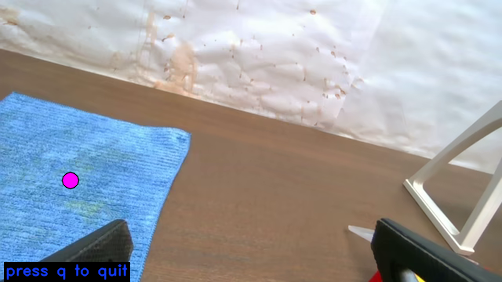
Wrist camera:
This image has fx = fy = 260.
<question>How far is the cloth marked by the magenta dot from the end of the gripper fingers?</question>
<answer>11.8 inches</answer>
